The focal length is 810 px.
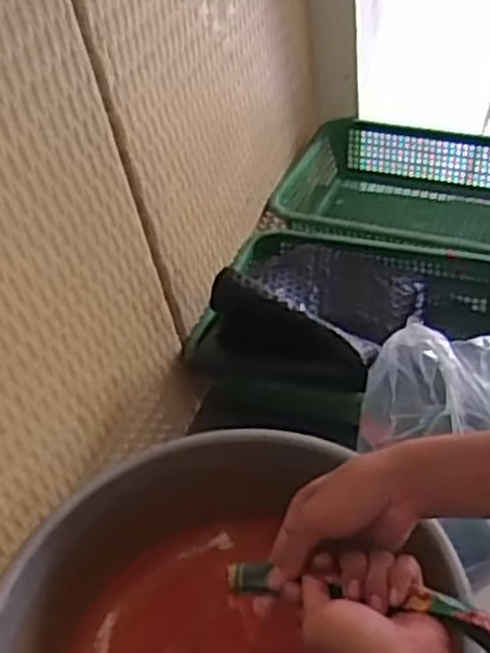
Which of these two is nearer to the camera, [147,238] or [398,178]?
[147,238]

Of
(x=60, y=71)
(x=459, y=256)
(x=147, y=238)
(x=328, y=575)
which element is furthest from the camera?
(x=459, y=256)

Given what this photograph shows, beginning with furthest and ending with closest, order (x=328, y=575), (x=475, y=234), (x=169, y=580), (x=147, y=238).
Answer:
1. (x=475, y=234)
2. (x=147, y=238)
3. (x=169, y=580)
4. (x=328, y=575)

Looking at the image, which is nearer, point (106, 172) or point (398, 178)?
point (106, 172)

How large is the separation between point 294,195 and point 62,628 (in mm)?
714

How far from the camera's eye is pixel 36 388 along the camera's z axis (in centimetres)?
71.9

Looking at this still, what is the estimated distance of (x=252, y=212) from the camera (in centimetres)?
109.1

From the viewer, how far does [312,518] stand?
566mm

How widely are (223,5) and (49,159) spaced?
359mm

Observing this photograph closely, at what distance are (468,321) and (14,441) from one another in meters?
0.58

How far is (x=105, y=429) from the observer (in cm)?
82.4

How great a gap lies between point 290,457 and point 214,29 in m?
0.48

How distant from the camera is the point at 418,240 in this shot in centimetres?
102.0

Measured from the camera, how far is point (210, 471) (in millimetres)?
735

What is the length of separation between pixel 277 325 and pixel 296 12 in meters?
0.52

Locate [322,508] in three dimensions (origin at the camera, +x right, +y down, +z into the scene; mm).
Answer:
(55, 129, 562)

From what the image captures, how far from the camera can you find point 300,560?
0.56 metres

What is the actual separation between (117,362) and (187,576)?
22.5 cm

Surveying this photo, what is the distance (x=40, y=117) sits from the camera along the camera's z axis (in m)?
0.67

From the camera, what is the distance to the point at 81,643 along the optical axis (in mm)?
710

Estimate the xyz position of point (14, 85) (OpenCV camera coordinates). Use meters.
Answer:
(-0.171, -0.180, 0.638)

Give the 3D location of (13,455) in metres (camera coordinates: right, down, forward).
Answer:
(-0.197, 0.111, 0.707)

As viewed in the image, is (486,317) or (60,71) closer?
(60,71)
